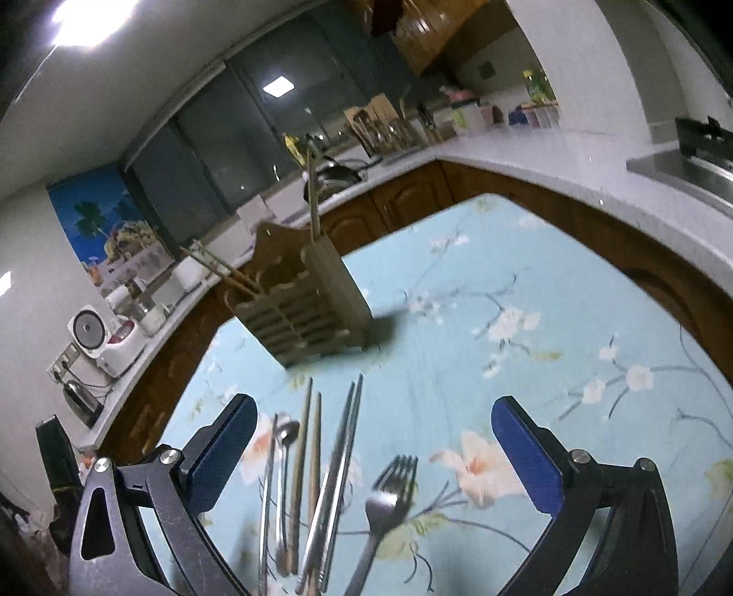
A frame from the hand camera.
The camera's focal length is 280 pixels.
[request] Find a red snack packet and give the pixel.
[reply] not in the image
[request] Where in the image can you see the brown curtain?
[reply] can't see any brown curtain
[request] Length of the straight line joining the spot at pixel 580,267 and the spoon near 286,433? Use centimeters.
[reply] around 36.6 cm
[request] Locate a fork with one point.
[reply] 390,494
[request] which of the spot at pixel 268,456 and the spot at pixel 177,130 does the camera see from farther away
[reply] the spot at pixel 177,130
